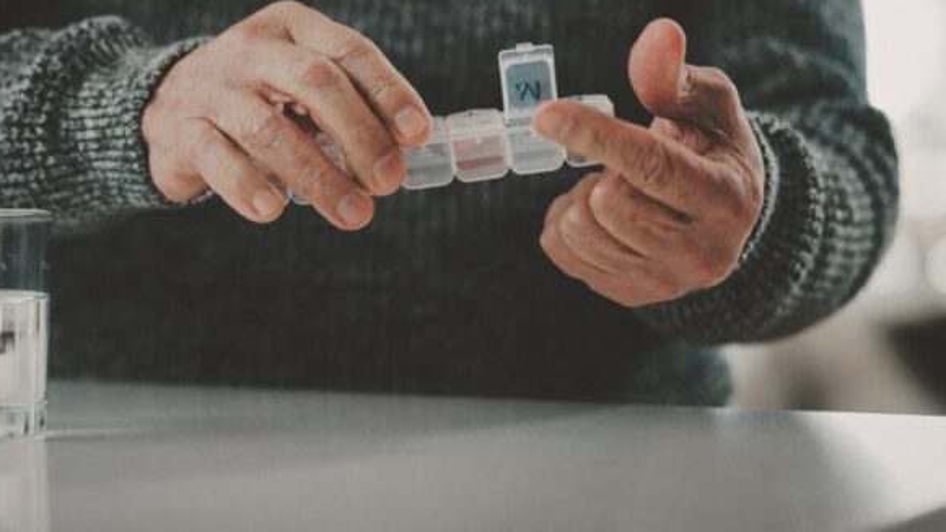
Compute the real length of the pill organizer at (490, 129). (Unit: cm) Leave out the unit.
13.6

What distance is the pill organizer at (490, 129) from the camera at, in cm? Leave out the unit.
100.0

